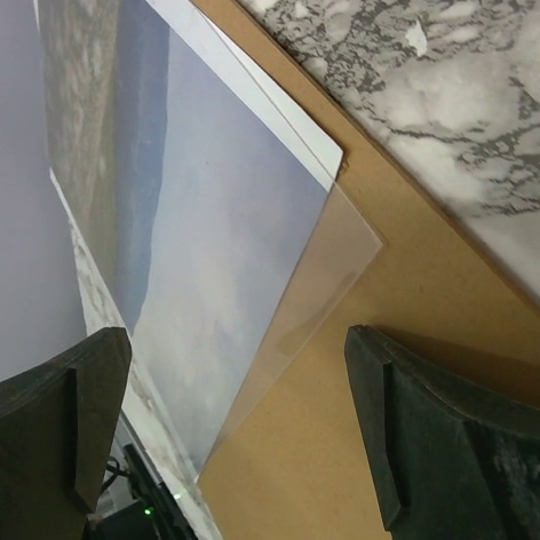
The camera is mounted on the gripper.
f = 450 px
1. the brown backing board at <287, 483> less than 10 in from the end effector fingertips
yes
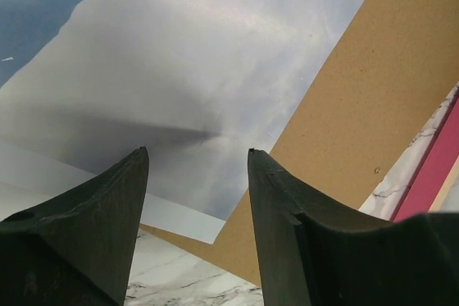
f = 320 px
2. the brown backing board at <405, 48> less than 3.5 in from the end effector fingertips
no
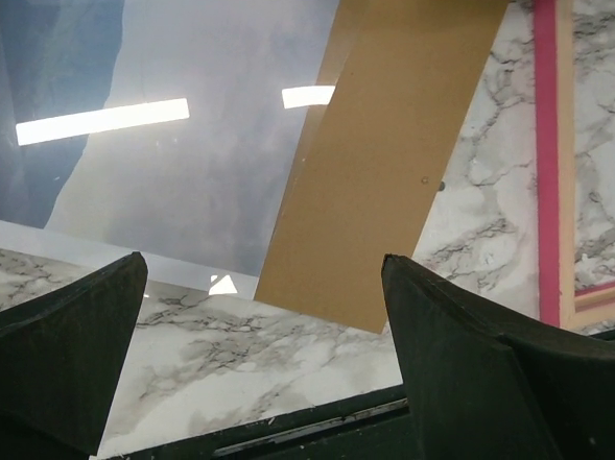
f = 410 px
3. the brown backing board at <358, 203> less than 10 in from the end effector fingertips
yes
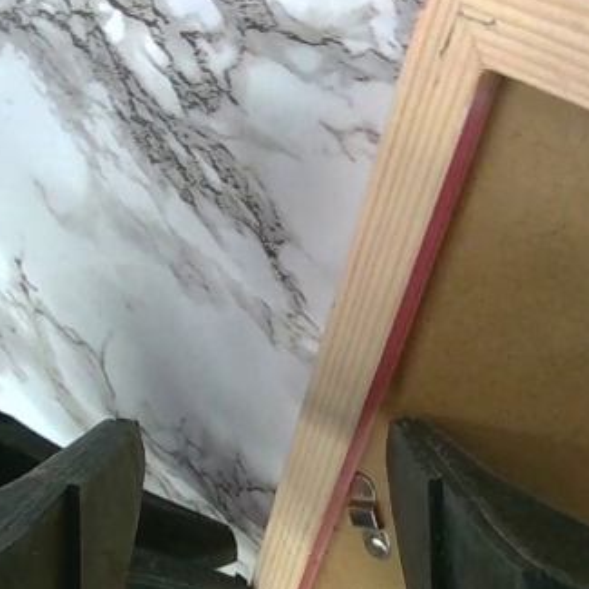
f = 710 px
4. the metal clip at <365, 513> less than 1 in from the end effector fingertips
no
